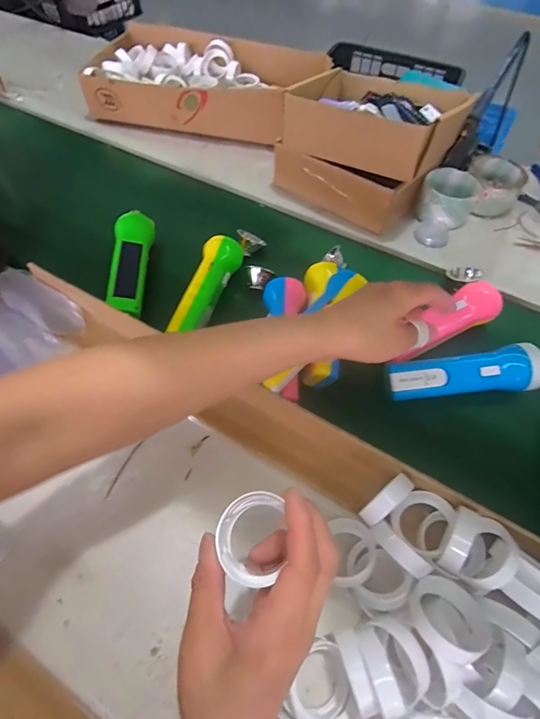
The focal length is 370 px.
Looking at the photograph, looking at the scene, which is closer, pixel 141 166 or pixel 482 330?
pixel 482 330

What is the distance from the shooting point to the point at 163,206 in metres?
0.63

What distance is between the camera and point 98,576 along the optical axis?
334mm

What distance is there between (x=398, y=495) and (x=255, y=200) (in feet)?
1.62

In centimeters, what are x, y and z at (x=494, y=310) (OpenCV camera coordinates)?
(27.1, -6.0, 45.4)

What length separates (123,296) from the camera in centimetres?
45.5

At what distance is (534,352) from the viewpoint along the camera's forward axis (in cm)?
40.6

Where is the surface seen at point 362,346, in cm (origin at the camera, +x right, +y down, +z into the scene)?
(7.2, -1.0, 28.9)

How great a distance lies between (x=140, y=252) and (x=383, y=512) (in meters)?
0.42

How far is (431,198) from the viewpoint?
0.55 metres

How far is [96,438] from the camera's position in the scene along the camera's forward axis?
0.24 meters

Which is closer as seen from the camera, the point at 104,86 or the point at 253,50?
the point at 104,86

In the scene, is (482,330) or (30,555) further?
(482,330)

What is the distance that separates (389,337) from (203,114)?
1.916 ft

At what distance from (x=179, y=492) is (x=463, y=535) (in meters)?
0.25

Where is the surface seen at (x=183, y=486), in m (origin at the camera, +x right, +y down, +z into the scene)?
(-0.085, 0.125, 0.368)

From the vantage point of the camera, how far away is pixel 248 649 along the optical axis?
188 millimetres

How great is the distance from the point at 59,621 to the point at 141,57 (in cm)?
88.8

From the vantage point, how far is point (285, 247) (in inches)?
22.96

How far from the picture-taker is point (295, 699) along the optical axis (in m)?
0.28

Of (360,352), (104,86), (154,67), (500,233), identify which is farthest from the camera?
(154,67)

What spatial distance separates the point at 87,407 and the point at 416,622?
281 mm

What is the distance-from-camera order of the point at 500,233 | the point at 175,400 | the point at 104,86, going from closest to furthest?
the point at 175,400 < the point at 500,233 < the point at 104,86
